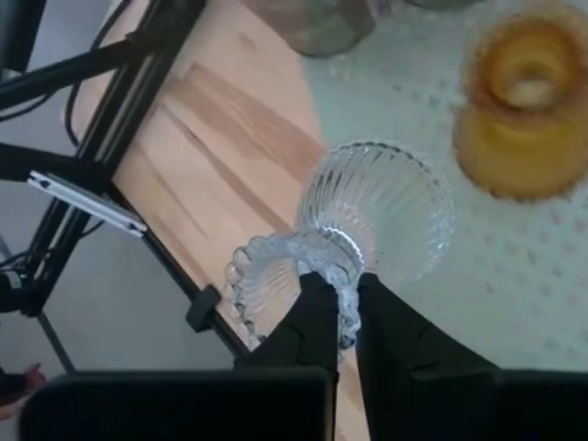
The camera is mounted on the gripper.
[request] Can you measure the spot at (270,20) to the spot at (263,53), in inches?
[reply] 10.8 in or so.
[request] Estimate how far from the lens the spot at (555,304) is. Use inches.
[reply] I'd estimate 7.3 in.
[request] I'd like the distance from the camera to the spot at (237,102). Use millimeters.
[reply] The depth is 496 mm.
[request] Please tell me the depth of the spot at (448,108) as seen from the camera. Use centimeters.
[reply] The depth is 21.8 cm.
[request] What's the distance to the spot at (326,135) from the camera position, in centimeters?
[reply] The depth is 25.7 cm.
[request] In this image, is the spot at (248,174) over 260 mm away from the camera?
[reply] Yes
